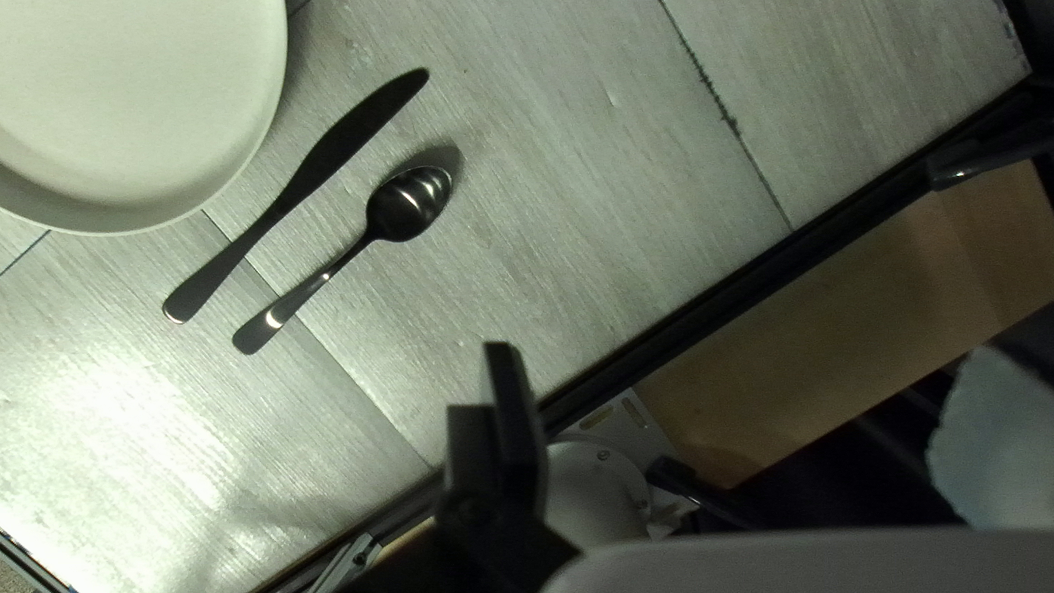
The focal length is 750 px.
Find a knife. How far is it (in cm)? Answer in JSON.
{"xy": [373, 112], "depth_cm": 47.2}
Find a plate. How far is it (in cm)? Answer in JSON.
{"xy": [84, 104], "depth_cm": 46.7}
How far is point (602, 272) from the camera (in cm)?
51.9
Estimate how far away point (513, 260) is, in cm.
51.5
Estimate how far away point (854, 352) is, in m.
0.546
